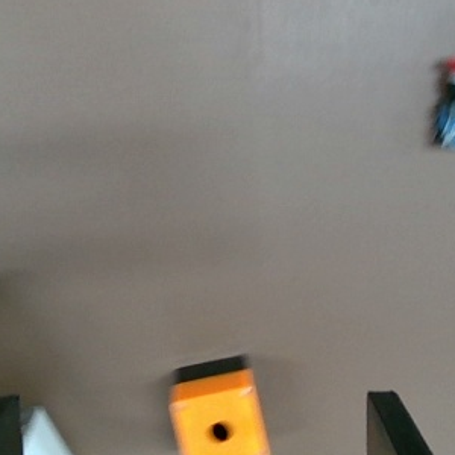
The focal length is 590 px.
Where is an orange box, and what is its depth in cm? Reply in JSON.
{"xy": [214, 404], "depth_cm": 52.3}
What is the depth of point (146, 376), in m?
0.579
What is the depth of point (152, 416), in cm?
58.8
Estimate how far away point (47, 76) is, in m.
0.520
